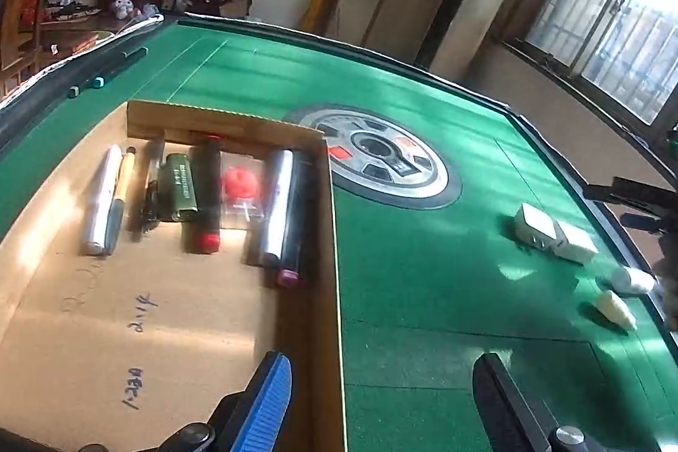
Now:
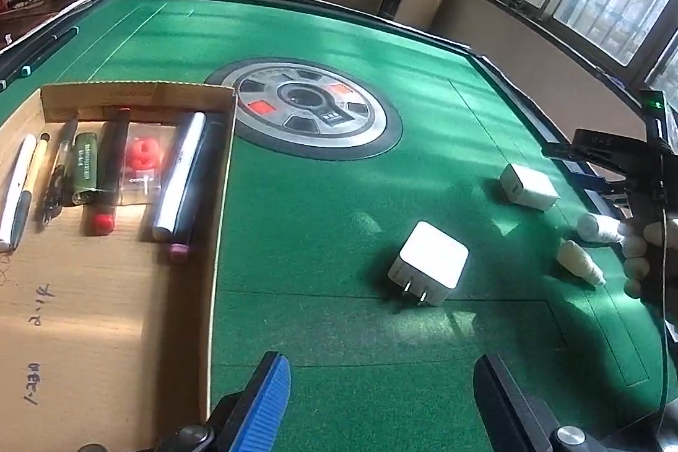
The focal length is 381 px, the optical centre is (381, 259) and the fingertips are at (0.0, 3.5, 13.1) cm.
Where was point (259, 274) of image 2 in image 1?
[356, 305]
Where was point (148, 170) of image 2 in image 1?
[248, 199]
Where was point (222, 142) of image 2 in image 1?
[317, 182]
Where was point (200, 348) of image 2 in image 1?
[320, 370]
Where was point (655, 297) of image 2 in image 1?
out of view
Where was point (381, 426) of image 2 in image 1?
[469, 442]
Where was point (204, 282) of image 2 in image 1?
[318, 309]
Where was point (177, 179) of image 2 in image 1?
[278, 211]
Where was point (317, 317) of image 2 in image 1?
[409, 346]
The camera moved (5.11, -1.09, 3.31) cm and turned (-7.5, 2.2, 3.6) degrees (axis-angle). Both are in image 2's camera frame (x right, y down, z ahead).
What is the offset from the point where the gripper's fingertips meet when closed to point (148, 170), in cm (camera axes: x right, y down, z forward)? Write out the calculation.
Same point in image 1: (248, 199)
Lens distortion: too large to triangulate
Estimated depth ≈ 23.2 cm
Right of the camera ≈ -16.7 cm
Down from the camera ≈ -6.4 cm
Offset = (right, down, depth) - fingertips = (-16.7, -6.4, 23.2) - (0.0, 3.5, 13.1) = (-16.7, -9.9, 10.1) cm
Would closing now pinch that exact spot? no
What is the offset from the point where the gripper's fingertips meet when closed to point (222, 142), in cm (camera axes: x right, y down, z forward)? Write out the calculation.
Same point in image 1: (317, 182)
Lens distortion: too large to triangulate
Estimated depth ≈ 27.5 cm
Right of the camera ≈ -12.6 cm
Down from the camera ≈ -9.3 cm
Offset = (right, down, depth) - fingertips = (-12.6, -9.3, 27.5) - (0.0, 3.5, 13.1) = (-12.6, -12.8, 14.4) cm
Would closing now pinch that exact spot? no
